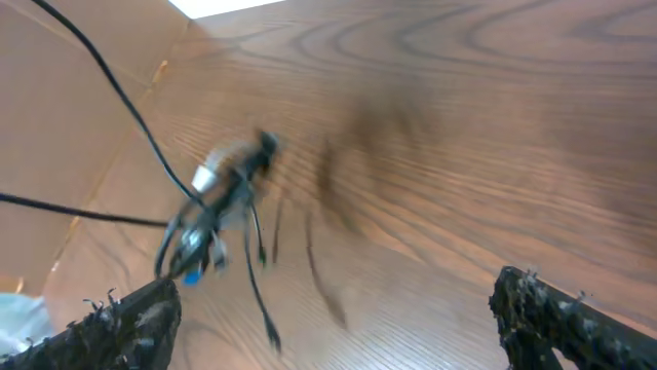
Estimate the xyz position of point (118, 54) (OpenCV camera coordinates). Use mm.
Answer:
(-510, -316, 814)

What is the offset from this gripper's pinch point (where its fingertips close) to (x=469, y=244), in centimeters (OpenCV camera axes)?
(12.3, 1.7, 18.8)

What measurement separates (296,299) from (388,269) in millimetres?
114

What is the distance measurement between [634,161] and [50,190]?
1045mm

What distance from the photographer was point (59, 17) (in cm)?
71.8

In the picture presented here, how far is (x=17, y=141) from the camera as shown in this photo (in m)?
0.730

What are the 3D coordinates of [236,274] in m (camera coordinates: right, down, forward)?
(-0.116, 0.120, 0.436)

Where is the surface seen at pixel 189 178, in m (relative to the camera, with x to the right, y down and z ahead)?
(-0.244, -0.009, 0.597)

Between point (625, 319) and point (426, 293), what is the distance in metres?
0.130

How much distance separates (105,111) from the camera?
2.712 ft

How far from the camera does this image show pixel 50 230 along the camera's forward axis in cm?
81.5

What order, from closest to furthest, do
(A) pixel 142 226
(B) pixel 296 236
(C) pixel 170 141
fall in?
(B) pixel 296 236 < (A) pixel 142 226 < (C) pixel 170 141

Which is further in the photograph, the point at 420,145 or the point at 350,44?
the point at 350,44

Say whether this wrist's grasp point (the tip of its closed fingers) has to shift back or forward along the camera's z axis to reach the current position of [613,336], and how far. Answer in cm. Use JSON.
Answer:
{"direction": "back", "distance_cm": 3.4}

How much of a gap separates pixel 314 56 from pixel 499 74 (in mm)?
278

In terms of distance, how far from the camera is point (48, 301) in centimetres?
77.1

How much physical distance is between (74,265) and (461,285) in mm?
851

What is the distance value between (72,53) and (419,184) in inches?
33.34

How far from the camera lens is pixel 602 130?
0.841ft

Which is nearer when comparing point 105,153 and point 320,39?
point 320,39

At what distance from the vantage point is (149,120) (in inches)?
31.89

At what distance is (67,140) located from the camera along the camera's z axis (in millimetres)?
790

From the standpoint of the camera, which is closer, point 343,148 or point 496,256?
point 496,256

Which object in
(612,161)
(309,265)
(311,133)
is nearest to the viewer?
(612,161)

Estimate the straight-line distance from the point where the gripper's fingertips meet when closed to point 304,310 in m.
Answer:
0.280

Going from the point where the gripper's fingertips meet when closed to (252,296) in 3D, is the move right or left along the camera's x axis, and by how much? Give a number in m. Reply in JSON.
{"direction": "left", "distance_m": 0.089}

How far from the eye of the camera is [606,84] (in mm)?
266
